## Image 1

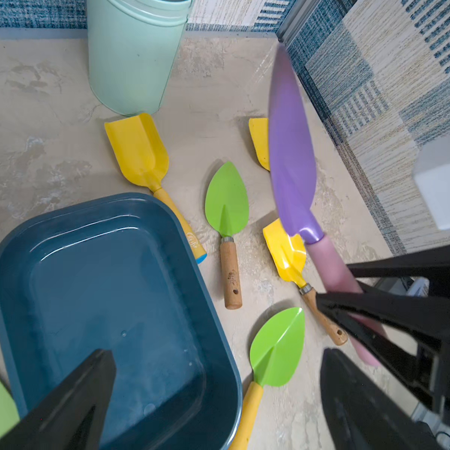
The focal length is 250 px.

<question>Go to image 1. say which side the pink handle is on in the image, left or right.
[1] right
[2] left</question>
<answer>1</answer>
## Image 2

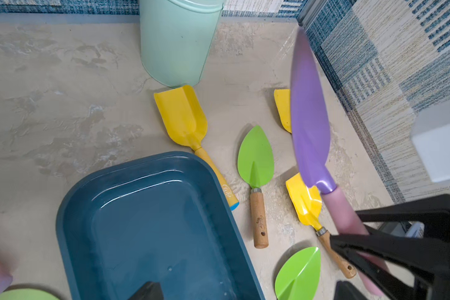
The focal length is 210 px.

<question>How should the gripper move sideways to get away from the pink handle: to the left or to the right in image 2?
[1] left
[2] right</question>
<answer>1</answer>
